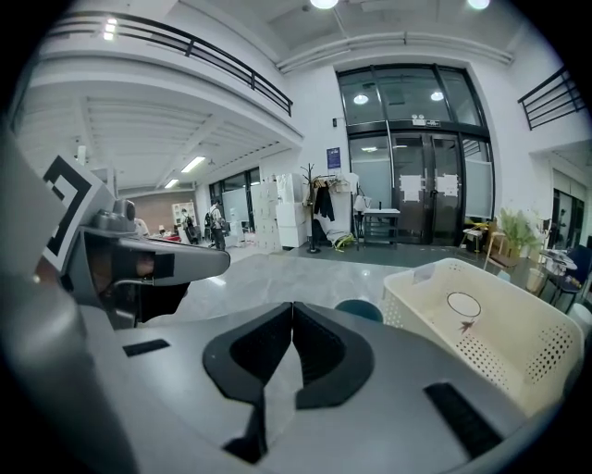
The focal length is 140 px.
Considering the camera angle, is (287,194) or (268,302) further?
(287,194)

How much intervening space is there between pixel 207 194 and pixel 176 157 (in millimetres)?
2849

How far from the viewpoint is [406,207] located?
2520 mm

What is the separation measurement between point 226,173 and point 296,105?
3.233m

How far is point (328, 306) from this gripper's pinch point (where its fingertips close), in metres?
0.308

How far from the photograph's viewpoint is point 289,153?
10.644 feet

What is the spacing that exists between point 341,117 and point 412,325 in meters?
3.706

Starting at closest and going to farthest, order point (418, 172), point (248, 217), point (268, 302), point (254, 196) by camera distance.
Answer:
point (268, 302), point (418, 172), point (254, 196), point (248, 217)

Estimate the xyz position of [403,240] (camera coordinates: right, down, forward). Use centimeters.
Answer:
(242.4, 11.2, 268.4)

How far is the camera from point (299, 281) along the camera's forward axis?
1.645 ft

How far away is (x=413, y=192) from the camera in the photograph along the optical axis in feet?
7.803

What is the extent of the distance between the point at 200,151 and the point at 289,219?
2912 millimetres

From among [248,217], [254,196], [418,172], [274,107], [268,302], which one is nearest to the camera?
[268,302]

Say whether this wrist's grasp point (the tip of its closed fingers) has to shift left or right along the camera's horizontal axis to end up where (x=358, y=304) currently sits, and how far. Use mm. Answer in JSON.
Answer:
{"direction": "right", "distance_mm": 113}

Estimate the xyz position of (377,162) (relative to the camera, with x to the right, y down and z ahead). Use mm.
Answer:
(1809, -1604, 2621)

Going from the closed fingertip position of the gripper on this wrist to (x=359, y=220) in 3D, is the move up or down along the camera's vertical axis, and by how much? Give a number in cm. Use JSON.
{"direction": "up", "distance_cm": 35.4}

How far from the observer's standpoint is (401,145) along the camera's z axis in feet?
7.366

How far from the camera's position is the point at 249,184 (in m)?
4.501

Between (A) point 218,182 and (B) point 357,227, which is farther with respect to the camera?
(A) point 218,182

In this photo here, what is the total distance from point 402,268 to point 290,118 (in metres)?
3.300

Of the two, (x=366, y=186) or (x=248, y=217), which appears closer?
(x=366, y=186)

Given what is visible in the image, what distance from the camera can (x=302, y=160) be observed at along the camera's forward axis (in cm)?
313.3

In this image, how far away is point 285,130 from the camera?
2.426m

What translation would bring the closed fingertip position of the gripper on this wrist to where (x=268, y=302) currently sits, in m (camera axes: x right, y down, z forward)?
(-0.075, 0.151, 0.292)

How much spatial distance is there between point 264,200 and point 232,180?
2.458 meters

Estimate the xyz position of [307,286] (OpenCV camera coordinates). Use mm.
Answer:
(41, 178, 467)

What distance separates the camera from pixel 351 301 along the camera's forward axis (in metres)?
0.215
